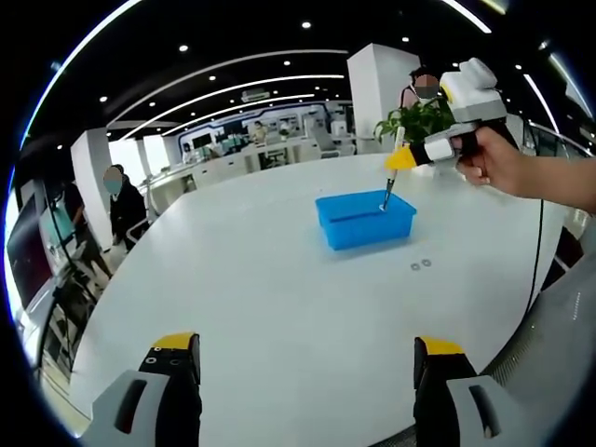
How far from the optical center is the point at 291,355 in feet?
0.613

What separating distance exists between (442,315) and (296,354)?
0.596 ft

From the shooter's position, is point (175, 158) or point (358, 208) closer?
point (358, 208)

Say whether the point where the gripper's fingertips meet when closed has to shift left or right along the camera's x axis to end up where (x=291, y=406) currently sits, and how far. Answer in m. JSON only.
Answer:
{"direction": "left", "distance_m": 0.020}

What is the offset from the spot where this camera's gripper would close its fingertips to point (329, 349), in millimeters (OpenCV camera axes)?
(18, 58, 72)

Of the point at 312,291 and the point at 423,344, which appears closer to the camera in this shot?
the point at 423,344

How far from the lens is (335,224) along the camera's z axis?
0.982 feet

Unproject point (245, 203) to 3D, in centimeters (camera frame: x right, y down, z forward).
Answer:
(-20.2, -12.0, 59.7)

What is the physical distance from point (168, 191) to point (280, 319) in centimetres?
343.6

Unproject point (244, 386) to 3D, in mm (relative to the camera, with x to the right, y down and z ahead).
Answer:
(-67, 152, 156)

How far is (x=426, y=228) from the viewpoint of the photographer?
13.84 inches

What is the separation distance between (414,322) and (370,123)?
10.393 ft

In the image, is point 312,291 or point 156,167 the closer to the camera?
point 312,291

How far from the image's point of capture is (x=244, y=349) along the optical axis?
195mm

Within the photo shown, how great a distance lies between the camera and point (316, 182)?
669 millimetres

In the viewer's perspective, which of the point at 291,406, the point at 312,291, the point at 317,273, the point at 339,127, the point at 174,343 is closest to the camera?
the point at 174,343

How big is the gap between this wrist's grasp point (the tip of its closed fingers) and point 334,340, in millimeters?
99

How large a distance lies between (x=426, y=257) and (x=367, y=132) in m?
3.089

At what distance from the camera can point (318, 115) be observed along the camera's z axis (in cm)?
456.6

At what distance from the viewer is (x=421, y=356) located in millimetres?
73

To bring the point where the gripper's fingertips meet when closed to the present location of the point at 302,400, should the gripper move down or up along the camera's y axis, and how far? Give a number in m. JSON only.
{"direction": "down", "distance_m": 0.093}

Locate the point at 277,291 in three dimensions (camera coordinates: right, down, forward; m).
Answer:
(-0.045, 0.072, 0.270)

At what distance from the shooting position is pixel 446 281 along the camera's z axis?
232 mm

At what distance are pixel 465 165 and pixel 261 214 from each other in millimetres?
458

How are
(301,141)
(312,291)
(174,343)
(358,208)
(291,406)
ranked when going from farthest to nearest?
1. (301,141)
2. (358,208)
3. (312,291)
4. (291,406)
5. (174,343)

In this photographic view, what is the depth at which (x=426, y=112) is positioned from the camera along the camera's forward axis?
0.479m

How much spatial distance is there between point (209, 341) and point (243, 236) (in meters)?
0.256
